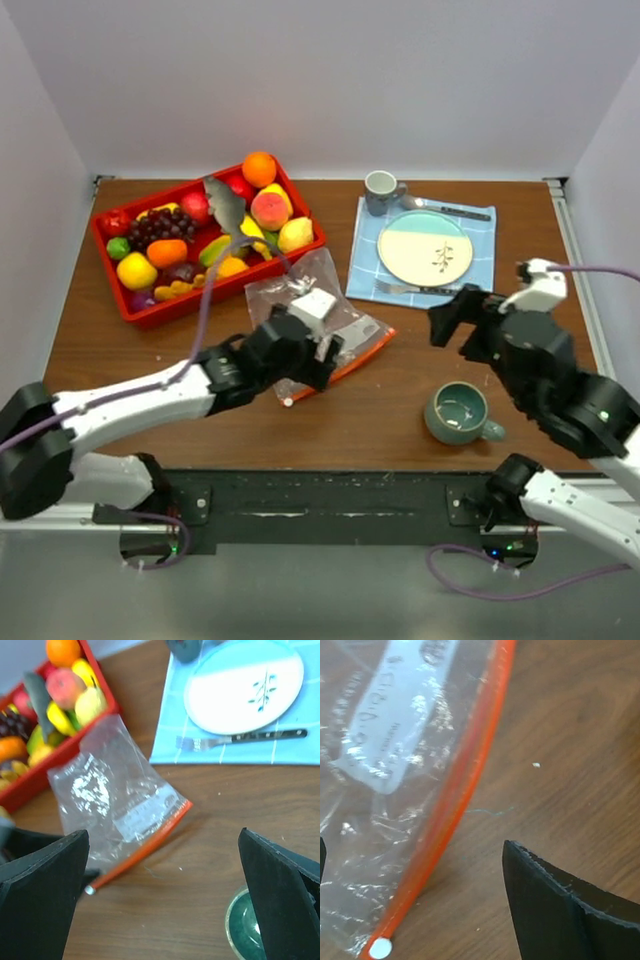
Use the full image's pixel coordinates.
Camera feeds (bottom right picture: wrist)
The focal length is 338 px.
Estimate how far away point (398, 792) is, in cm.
25.1
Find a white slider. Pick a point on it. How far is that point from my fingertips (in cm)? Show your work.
Where the fingertips would meet: pixel (412, 849), depth ≈ 14.8 cm
White slider: pixel (380, 949), depth ≈ 23.4 cm
Ahead = object depth − fingertip depth = 23.4 − 14.8 = 8.6 cm
Right of the fingertips ≈ -2.7 cm
Down from the fingertips ≈ 8.4 cm
Straight-line distance = √(ahead² + right² + down²) = √(8.6² + (-2.7)² + 8.4²) = 12.3 cm
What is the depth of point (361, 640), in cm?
26.0
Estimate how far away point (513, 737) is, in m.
0.26
